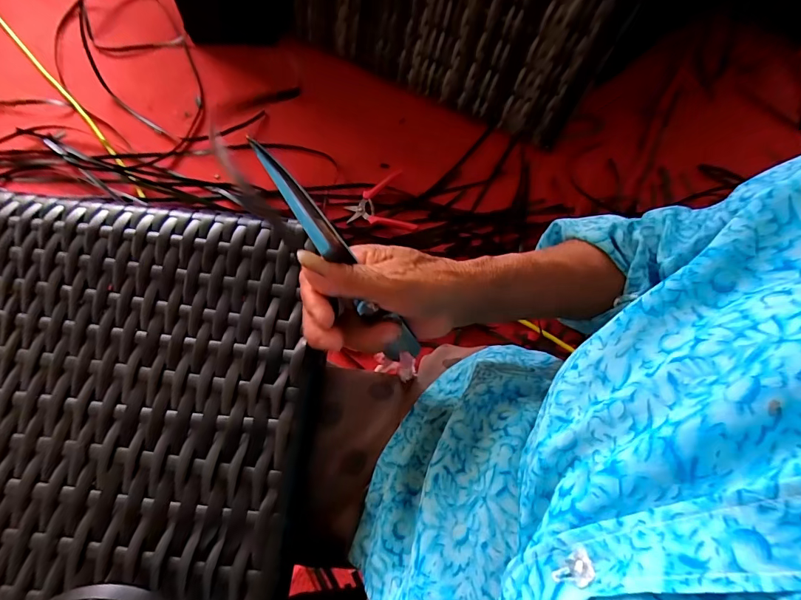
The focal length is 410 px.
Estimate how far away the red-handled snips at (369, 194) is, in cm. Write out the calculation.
Endpoints: (347, 223), (414, 223)
True size ≈ 12.9 cm
Apparent size = 414 - 347 = 67 px
Depth = focal length · true size / apparent size = 410 · 12.9 / 67 = 78.9 cm
